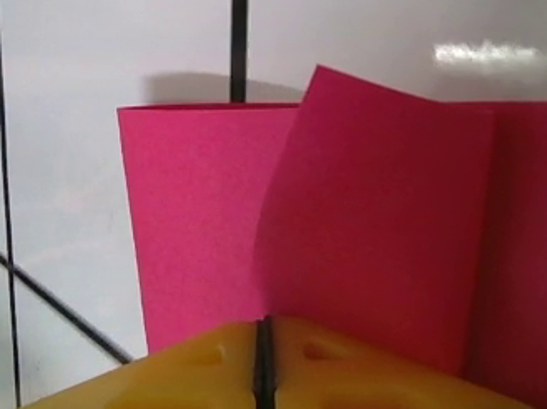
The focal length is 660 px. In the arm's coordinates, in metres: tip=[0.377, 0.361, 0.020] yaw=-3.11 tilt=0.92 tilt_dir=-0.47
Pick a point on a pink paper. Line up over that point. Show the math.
Pink paper: at (369, 233)
Where the gripper would land: (301, 340)
Gap right in the image ≈ 0.019 m
Gap up in the image ≈ 0.020 m
Image right, in the arm's axes = (cos(yaw), sin(yaw)) = (cos(-3.11), sin(-3.11)) = (-1.000, -0.032)
Image up, in the arm's axes = (-sin(yaw), cos(yaw)) = (0.032, -1.000)
Move = gap right * image right + gap up * image up = 0.019 * (-1.000, -0.032) + 0.020 * (0.032, -1.000) = (-0.018, -0.021) m
Target = tip + move = (0.377, 0.361) + (-0.018, -0.021) = (0.359, 0.340) m
Length of the move = sqrt((-0.018)^2 + (-0.021)^2) = 0.028 m
Lined up before moving (within 0.02 m)? 0.028 >= 0.02, so no
